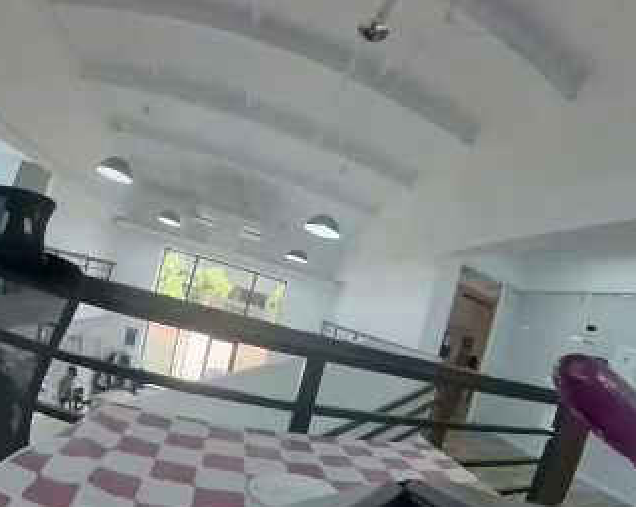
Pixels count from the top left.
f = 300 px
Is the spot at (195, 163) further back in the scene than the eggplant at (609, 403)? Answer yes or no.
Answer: yes
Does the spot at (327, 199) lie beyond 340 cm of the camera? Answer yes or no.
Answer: yes
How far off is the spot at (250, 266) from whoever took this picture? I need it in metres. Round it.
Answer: roughly 6.47 m
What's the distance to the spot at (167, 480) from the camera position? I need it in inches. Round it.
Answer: roughly 17 in
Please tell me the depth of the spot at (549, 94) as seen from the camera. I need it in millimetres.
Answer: roughly 2389 mm
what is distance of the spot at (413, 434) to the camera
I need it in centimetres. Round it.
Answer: roughly 233 cm
